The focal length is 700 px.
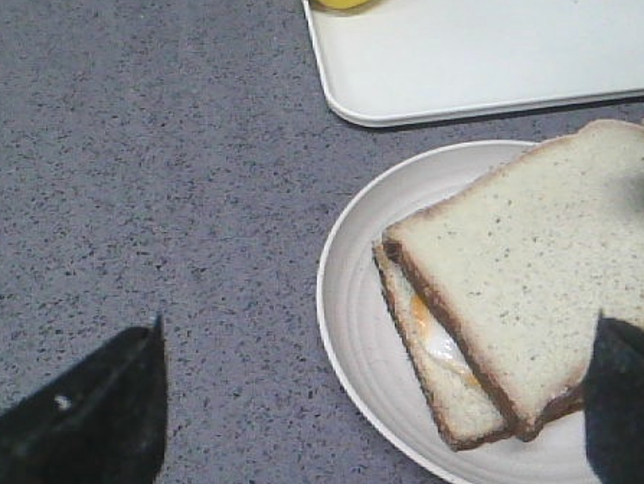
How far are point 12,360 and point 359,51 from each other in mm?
282

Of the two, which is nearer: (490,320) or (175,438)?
(490,320)

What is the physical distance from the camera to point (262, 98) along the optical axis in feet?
1.48

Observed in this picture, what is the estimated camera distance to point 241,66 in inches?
18.55

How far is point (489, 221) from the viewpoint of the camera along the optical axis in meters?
0.32

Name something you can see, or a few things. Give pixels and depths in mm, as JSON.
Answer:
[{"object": "desk", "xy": [97, 134], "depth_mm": 433}, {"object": "tray", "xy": [532, 20], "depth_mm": 491}]

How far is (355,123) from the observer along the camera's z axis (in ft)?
1.41

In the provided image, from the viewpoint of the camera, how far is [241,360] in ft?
1.10

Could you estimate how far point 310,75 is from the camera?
46.3 cm

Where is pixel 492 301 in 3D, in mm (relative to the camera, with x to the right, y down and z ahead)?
(72, 25, 297)

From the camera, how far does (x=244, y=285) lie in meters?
0.36

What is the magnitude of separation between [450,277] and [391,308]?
0.04 metres

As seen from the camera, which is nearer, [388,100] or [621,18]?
[388,100]

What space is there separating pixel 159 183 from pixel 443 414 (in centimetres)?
20.8

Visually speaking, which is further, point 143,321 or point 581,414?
point 143,321

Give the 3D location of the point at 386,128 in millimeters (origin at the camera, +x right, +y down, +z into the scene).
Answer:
(40, -70, 430)

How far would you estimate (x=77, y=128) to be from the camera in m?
0.44

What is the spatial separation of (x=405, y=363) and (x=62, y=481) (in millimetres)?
260
